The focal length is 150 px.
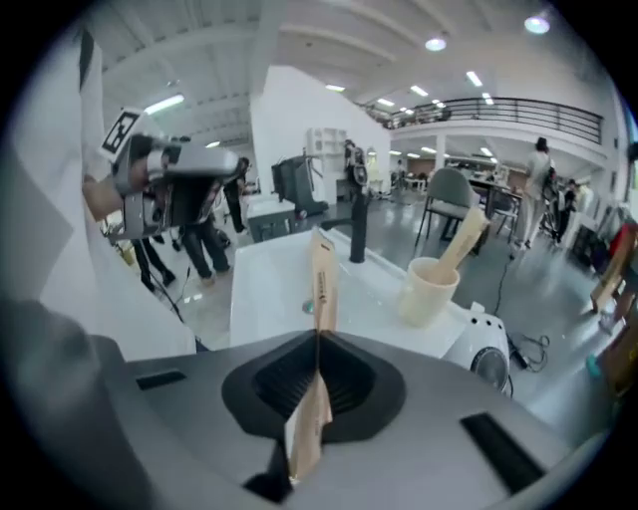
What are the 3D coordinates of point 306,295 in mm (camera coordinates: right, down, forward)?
(-35, 90, 337)

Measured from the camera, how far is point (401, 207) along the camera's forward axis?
3.125 metres

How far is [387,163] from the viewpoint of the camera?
4251mm

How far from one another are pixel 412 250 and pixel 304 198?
77.22 inches

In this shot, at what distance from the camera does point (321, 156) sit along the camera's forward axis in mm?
3346

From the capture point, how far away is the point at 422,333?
20.8 centimetres

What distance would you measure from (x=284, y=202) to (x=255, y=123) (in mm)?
2118

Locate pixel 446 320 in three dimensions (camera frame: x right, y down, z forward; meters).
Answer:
(0.223, 0.115, 0.211)

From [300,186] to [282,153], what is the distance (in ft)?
3.475

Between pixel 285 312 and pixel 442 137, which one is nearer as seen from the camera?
pixel 285 312

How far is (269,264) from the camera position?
1.489ft

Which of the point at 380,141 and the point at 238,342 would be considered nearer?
the point at 238,342

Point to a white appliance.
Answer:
(488,350)

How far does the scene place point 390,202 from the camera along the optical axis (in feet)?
11.898

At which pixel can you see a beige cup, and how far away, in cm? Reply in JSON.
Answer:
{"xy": [428, 292], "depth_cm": 19.2}

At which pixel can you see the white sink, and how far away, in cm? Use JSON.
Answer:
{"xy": [270, 290], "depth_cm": 35.3}

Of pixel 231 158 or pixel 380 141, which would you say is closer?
pixel 231 158

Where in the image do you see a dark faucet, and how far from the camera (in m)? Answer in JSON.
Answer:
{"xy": [358, 230], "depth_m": 0.368}

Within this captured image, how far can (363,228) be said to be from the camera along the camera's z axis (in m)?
0.367

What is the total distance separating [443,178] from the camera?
0.930 m

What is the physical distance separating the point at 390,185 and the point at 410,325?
5.459 m
